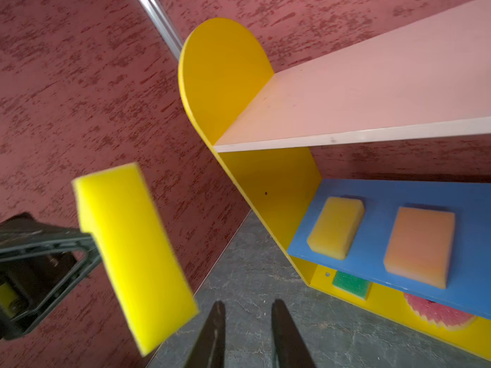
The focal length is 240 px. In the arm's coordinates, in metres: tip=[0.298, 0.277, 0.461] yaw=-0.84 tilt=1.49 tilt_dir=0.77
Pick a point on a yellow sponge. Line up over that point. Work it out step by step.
Yellow sponge: at (115, 206)
Where the gripper would land: (287, 361)
Gap right in the image ≈ -0.046 m
Gap up in the image ≈ 0.044 m
Image right, in the arm's axes = (cos(yaw), sin(yaw)) = (cos(-0.84), sin(-0.84)) = (0.667, -0.745)
Image up, in the arm's axes = (-sin(yaw), cos(yaw)) = (0.745, 0.667)
Move = gap right × image right + gap up × image up = -0.046 × (0.667, -0.745) + 0.044 × (0.745, 0.667) = (0.002, 0.064) m
Goal = tip + move = (0.298, 0.277) + (0.002, 0.064) = (0.300, 0.341) m
Length of the move = √(0.002² + 0.064²) = 0.064 m
Already lined up (within 0.02 m)? 0.064 ≥ 0.02, so no
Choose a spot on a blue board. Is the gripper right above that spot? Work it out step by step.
Blue board: at (482, 204)
Where the gripper would land: (287, 361)
Gap right in the image ≈ 0.249 m
Gap up in the image ≈ 0.225 m
Image right, in the arm's axes = (cos(yaw), sin(yaw)) = (cos(-0.84), sin(-0.84)) = (0.667, -0.745)
Image up, in the arm's axes = (-sin(yaw), cos(yaw)) = (0.745, 0.667)
Move = gap right × image right + gap up × image up = 0.249 × (0.667, -0.745) + 0.225 × (0.745, 0.667) = (0.334, -0.035) m
Goal = tip + move = (0.298, 0.277) + (0.334, -0.035) = (0.632, 0.242) m
Length of the move = √(0.334² + (-0.035)²) = 0.336 m
Lined up (within 0.02 m)? 0.336 ≥ 0.02, so no
